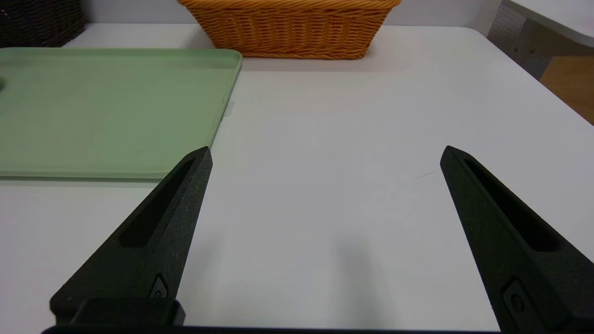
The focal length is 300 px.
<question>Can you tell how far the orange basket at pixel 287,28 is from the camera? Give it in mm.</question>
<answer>about 407 mm</answer>
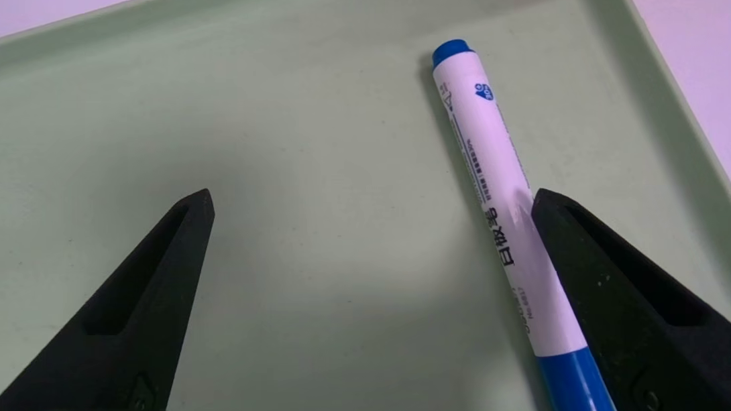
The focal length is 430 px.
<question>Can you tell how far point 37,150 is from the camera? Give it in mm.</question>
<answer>about 160 mm</answer>
